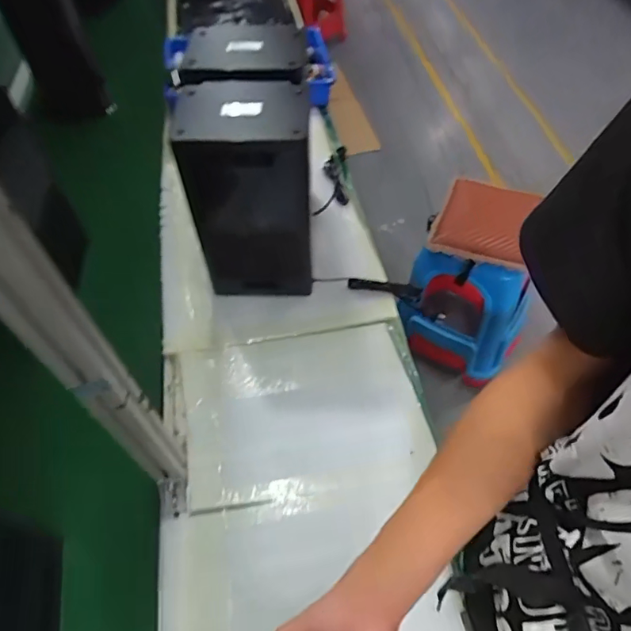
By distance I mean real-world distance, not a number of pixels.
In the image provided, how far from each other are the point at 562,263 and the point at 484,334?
1243 mm

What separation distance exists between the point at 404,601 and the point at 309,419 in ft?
1.372

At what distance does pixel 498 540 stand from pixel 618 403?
8.19 inches

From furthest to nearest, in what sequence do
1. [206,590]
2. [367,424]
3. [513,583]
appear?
[367,424] > [206,590] > [513,583]

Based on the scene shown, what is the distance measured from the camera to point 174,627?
2.150 feet

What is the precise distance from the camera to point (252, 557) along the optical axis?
2.304 ft

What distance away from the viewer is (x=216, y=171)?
0.700m

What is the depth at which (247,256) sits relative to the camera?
868 mm

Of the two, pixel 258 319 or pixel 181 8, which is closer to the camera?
pixel 258 319

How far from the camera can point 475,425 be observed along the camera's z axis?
0.407 m

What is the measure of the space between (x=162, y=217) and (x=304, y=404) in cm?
56.7

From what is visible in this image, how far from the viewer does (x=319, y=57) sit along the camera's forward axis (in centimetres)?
139.6

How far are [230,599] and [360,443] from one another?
0.287m

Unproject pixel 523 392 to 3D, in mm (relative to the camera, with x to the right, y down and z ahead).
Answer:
(163, 61, 385)

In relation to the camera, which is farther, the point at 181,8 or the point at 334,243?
the point at 181,8

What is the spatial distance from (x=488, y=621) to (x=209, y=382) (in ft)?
1.903

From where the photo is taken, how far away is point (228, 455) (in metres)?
0.764

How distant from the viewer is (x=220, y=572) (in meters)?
0.689

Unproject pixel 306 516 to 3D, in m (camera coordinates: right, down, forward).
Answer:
(-0.013, 0.297, 0.726)

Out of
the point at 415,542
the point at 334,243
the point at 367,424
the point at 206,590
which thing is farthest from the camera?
the point at 334,243

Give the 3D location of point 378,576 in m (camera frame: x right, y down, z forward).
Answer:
(0.054, 0.223, 0.419)

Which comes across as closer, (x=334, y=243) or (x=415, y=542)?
(x=415, y=542)

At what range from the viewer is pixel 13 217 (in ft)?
1.145
